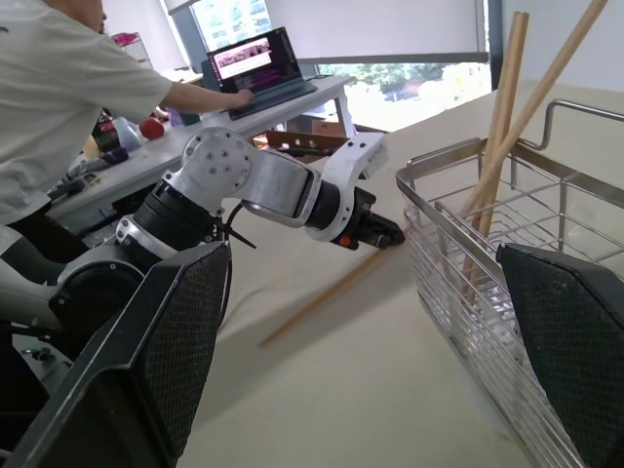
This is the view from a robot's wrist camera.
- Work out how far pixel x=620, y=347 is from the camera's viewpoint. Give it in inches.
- Pixel x=620, y=347 sits about 2.4 inches away.
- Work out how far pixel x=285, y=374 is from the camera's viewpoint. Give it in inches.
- Pixel x=285, y=374 sits about 13.4 inches away.
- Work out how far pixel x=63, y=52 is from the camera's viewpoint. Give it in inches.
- Pixel x=63, y=52 sits about 34.1 inches away.
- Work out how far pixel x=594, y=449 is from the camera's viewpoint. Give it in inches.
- Pixel x=594, y=449 sits about 2.6 inches away.
